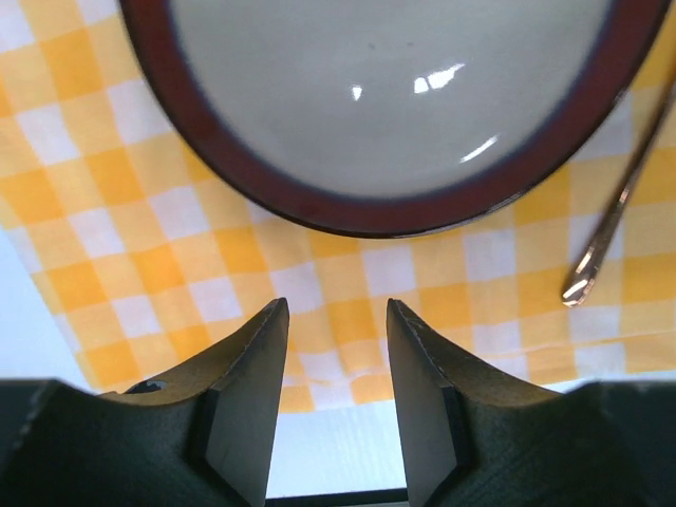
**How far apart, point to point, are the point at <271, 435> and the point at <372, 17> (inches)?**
6.2 inches

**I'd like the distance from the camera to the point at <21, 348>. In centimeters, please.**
26.2 centimeters

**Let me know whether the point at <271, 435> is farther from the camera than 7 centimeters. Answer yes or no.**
yes

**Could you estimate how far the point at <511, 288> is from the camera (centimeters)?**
20.8 centimeters

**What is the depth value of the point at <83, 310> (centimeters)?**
23.1 centimeters

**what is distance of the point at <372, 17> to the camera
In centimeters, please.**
16.3 centimeters

